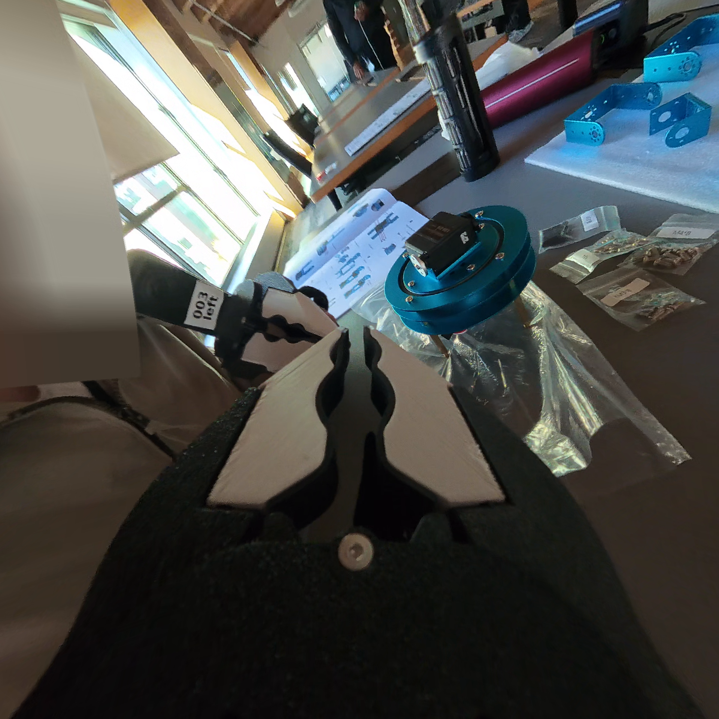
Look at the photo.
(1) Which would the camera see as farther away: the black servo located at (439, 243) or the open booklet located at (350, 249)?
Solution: The open booklet is further away.
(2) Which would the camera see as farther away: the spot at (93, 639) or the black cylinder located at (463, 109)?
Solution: The black cylinder located at (463, 109) is further away.
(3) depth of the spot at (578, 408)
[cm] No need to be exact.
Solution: About 20 cm from the camera.
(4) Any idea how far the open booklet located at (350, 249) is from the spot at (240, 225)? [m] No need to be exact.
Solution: 4.20 m or so.
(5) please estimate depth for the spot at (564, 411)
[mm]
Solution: Its depth is about 199 mm.
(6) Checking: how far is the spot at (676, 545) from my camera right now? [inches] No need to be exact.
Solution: Roughly 5 in from the viewpoint.
